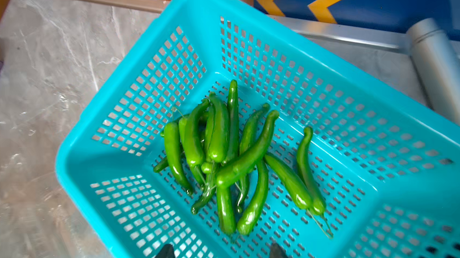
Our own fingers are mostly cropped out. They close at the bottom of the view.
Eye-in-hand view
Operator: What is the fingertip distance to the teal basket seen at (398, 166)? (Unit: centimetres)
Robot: Around 20.4 centimetres, I'd say.
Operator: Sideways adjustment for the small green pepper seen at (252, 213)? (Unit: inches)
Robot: I'd say 1.5 inches to the right.
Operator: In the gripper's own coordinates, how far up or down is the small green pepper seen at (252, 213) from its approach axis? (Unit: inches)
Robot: Move 3.0 inches down.
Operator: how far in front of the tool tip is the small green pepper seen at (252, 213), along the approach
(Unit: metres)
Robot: 0.106 metres along the approach axis.
